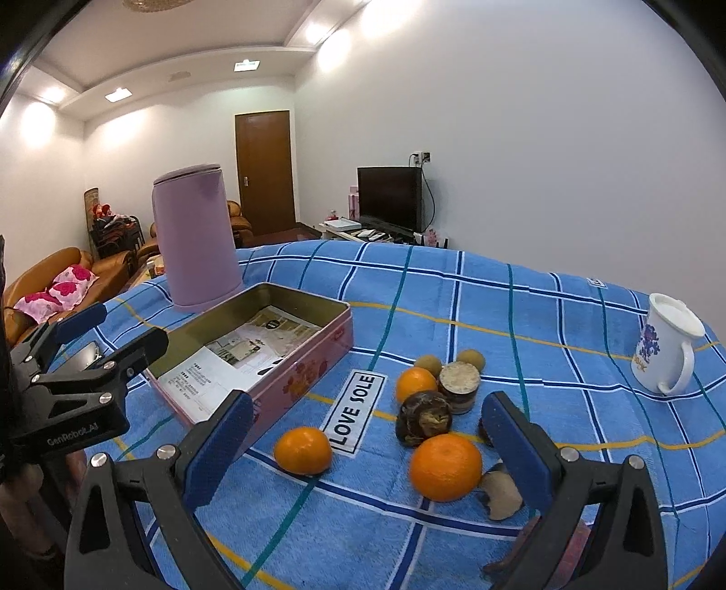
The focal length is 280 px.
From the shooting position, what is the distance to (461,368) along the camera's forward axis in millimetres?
223

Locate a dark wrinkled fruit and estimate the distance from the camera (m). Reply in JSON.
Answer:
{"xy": [424, 420], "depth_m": 0.180}

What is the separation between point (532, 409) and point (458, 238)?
1579 mm

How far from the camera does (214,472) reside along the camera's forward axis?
69 millimetres

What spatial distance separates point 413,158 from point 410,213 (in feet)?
1.35

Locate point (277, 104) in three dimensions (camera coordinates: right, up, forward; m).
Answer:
(-1.403, 3.279, 3.329)

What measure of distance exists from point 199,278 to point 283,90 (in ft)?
15.26

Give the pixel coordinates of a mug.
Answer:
(667, 350)

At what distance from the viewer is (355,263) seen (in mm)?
425

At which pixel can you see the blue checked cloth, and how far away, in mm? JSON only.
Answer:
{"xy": [522, 291], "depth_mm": 341}

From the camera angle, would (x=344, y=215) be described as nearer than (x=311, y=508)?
No

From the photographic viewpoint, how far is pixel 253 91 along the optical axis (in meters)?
3.04

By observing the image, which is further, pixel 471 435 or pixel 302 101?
pixel 302 101

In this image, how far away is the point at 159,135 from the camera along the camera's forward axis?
2.61m

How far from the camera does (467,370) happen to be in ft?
0.72

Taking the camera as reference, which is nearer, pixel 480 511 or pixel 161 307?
pixel 480 511

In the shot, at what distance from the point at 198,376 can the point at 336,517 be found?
20.7 centimetres

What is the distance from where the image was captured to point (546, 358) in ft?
0.88

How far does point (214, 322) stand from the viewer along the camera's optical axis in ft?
0.99

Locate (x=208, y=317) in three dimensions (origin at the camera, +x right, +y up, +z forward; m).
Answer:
(-0.187, -0.006, 0.292)
